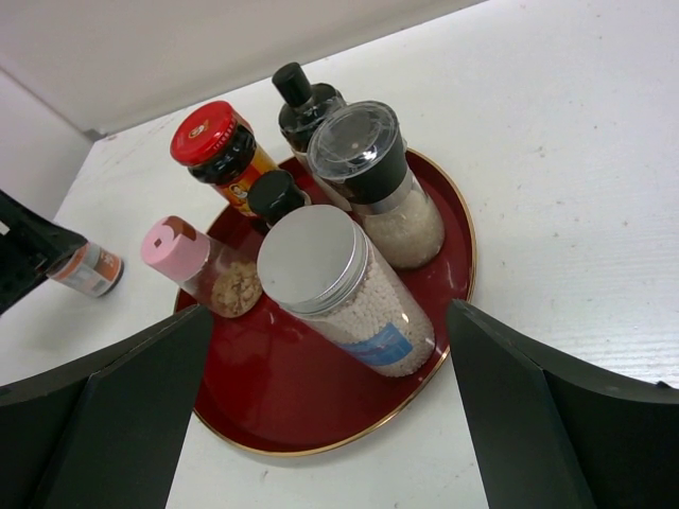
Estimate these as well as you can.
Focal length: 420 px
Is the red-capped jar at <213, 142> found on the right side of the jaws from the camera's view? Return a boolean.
false

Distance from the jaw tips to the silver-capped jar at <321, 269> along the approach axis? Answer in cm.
In the pointing direction, the distance still to close between the jaws and the silver-capped jar at <321, 269> is 4.4 centimetres.

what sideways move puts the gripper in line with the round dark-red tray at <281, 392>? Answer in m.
Compared with the fingertips, the round dark-red tray at <281, 392> sits off to the side by 0.045 metres left.

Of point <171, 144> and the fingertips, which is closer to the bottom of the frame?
The fingertips are nearer the bottom of the frame than point <171, 144>.

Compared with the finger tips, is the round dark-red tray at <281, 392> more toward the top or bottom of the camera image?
The round dark-red tray at <281, 392> is nearer the bottom of the camera image than the finger tips.

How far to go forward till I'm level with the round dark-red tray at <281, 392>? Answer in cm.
The along-axis distance from the fingertips to the round dark-red tray at <281, 392> works out to 5.8 centimetres.

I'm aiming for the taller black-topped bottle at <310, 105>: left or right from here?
Relative to the gripper, the taller black-topped bottle at <310, 105> is on the left.

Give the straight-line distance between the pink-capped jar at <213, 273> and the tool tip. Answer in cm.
Measured at the fingertips, my distance to the pink-capped jar at <213, 273> is 24.5 centimetres.

